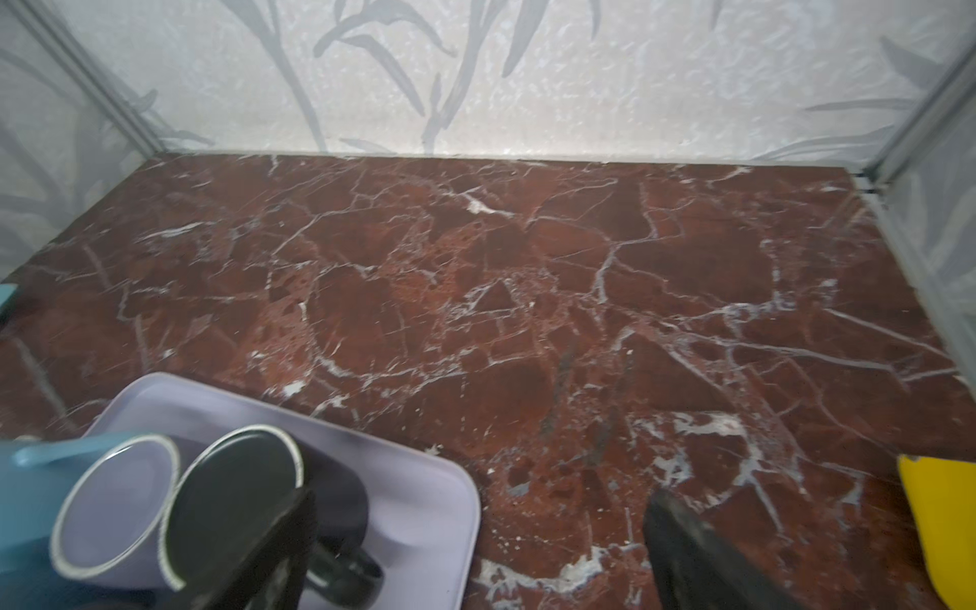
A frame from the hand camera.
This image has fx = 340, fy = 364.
Relative to the gripper, which way, right or left in the camera view, is the handle seen at [343, 575]'s sideways misalignment?
[1] right [2] left
Answer: [2] left
If pixels are streamed from the bottom row upward, does the handle seen at [343, 575] arrive after the mug seen at [255, 464]?
[1] yes [2] no
Answer: [2] no
